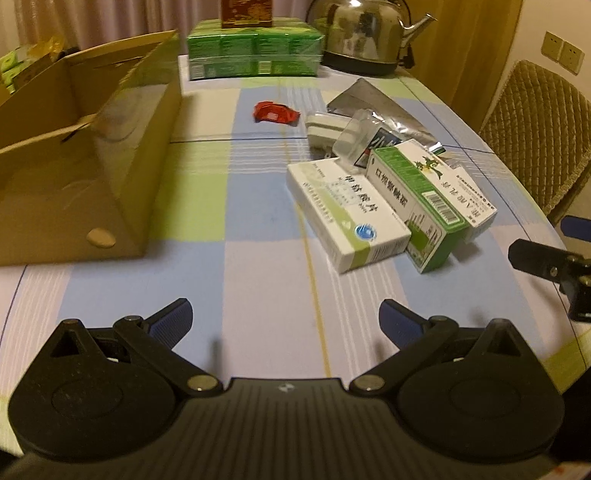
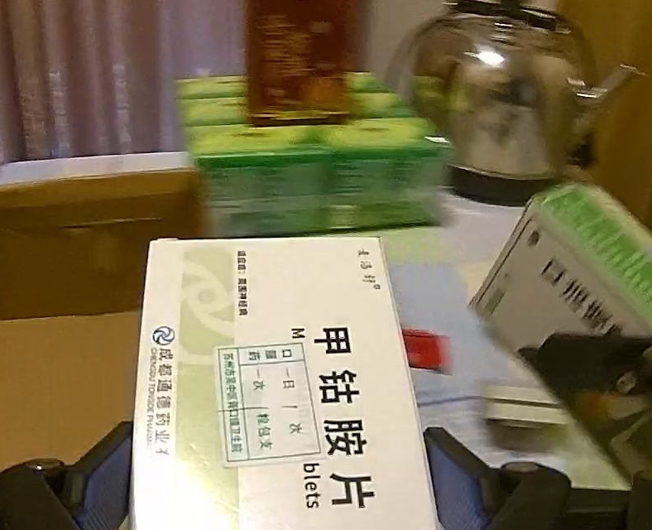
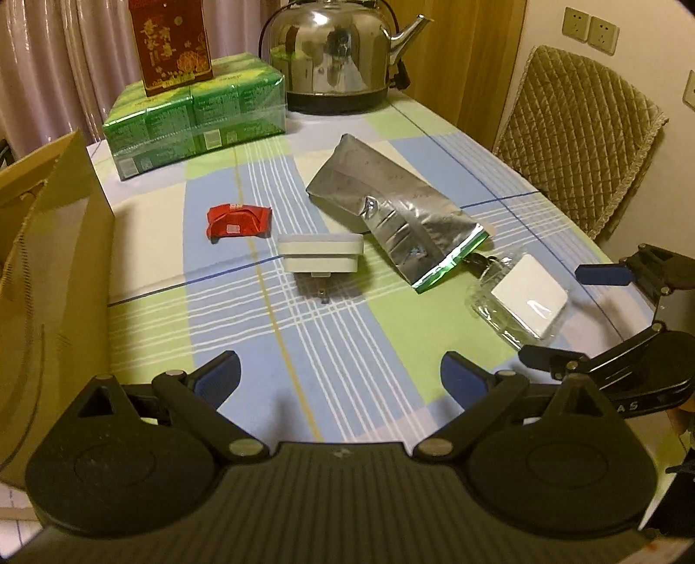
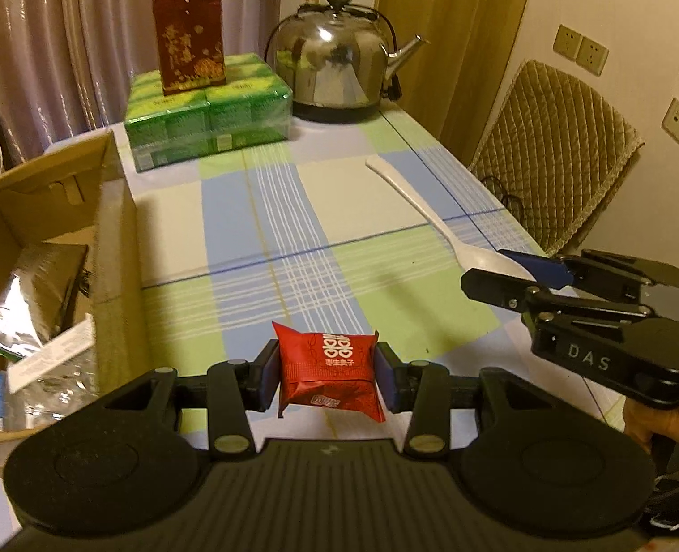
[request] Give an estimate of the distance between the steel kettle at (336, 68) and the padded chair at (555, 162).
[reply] That's roughly 24.7 in.
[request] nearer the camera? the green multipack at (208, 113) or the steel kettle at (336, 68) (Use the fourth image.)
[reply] The closer one is the green multipack.
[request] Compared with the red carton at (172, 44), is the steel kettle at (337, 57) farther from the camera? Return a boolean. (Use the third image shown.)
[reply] true
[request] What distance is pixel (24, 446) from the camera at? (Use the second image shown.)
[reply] Close to 14.8 in.
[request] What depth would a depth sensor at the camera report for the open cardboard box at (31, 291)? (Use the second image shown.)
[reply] Looks like 18.4 in.
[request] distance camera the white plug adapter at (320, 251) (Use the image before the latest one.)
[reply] 9.0 in.
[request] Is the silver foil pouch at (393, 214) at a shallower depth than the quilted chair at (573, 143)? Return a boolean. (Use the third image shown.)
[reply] true
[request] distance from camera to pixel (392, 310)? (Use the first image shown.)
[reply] 4.9 in.
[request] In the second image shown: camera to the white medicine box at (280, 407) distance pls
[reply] Maybe 5.5 in.
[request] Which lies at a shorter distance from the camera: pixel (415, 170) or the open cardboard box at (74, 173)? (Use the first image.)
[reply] The open cardboard box at (74, 173) is closer to the camera.
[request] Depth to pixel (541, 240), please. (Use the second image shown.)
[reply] About 7.4 in.
